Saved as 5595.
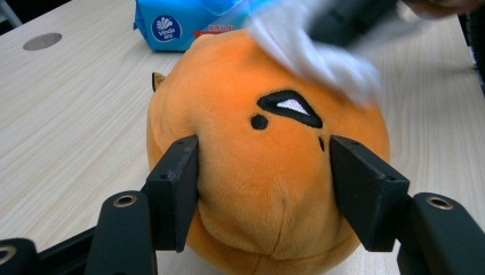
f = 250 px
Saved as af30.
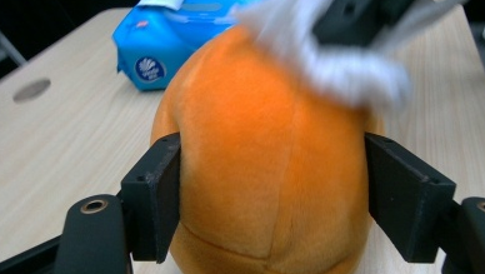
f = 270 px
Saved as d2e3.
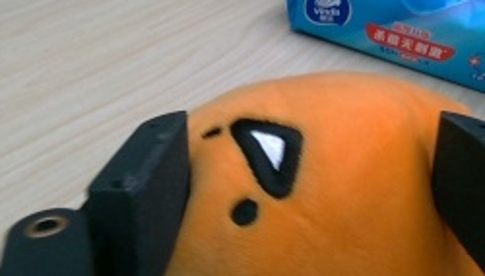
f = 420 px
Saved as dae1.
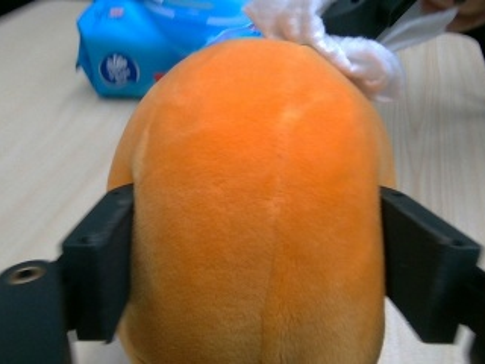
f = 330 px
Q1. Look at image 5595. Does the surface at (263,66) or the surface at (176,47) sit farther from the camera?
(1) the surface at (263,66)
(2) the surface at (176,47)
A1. 2

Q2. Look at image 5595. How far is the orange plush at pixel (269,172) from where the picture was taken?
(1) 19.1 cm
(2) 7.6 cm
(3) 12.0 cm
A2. 2

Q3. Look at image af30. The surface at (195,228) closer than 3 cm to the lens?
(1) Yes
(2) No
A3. 2

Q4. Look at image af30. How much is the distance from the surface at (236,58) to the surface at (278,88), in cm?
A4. 1.7 cm

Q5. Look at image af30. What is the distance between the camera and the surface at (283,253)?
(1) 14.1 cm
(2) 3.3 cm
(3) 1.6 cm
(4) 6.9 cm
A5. 4

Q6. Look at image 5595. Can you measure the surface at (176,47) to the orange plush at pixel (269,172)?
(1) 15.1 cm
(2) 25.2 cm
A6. 2

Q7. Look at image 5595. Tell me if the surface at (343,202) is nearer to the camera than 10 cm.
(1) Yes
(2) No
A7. 1

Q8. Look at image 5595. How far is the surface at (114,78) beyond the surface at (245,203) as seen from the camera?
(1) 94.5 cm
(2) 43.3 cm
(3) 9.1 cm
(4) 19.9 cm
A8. 4

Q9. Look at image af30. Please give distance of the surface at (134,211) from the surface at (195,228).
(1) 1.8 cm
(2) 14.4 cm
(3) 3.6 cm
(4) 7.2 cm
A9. 1

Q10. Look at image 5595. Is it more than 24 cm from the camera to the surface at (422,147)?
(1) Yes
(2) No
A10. 2

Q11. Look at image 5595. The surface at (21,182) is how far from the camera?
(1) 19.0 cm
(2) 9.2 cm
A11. 1

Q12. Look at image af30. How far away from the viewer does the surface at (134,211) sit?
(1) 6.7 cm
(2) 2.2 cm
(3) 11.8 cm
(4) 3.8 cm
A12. 1

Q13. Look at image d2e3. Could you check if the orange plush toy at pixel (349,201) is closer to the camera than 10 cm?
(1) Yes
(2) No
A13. 1

